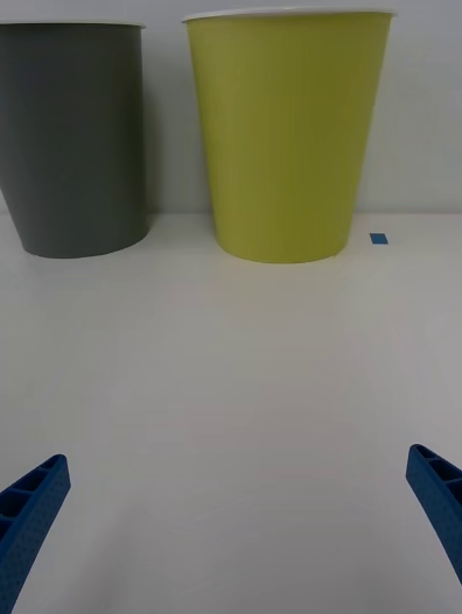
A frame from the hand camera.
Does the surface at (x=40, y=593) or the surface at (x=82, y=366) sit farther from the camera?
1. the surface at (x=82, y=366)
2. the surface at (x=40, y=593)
1. the surface at (x=82, y=366)

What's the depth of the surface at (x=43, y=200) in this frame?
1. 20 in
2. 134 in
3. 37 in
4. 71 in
1. 20 in

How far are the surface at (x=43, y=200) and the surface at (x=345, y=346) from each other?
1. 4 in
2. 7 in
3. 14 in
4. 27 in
3. 14 in

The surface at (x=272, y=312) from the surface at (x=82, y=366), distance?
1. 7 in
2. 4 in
1. 7 in

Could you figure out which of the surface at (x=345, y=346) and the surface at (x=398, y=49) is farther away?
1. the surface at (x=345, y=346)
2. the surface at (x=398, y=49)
2. the surface at (x=398, y=49)

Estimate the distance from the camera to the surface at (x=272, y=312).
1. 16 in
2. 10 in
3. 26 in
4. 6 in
1. 16 in

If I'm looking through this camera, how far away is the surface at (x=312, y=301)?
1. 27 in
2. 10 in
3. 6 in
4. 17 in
4. 17 in

